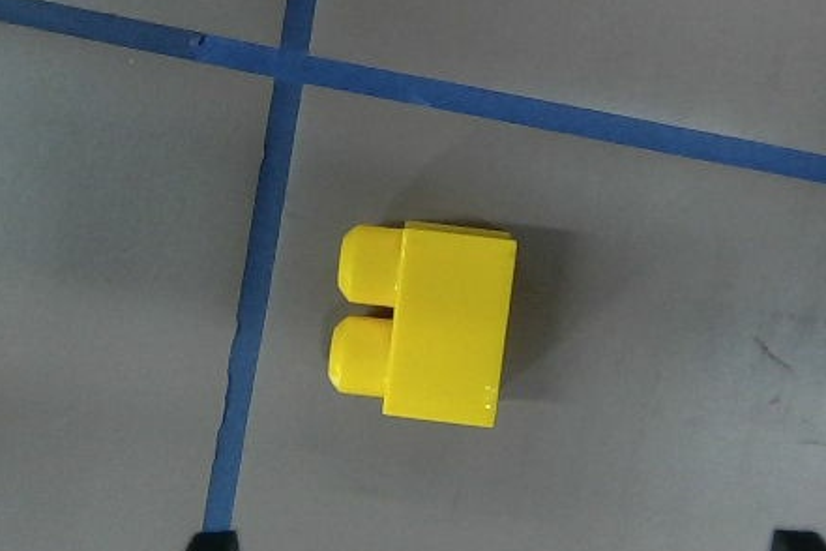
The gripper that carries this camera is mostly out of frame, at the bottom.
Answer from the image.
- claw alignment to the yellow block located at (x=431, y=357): 17 mm to the left; 5 mm up
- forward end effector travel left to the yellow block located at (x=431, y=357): 122 mm
